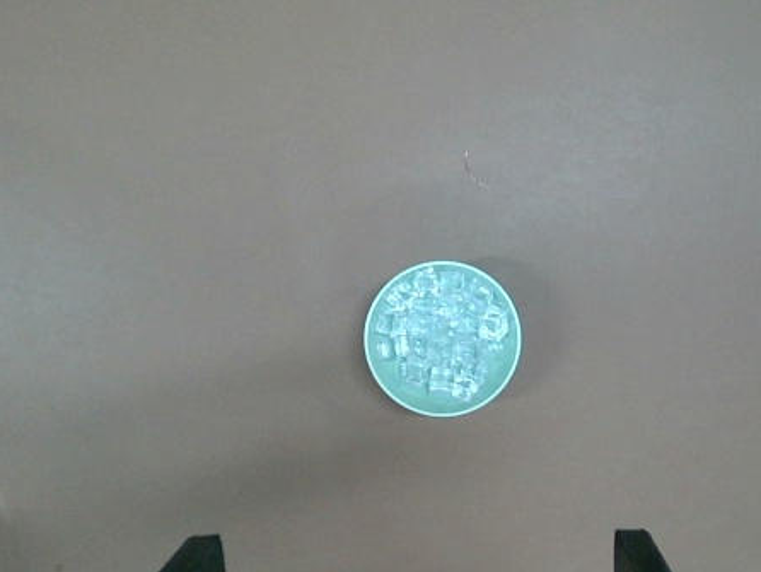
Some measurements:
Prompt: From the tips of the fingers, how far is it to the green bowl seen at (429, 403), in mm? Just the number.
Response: 421

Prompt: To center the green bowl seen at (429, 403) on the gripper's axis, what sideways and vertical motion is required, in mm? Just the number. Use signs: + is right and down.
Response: [-17, 77]

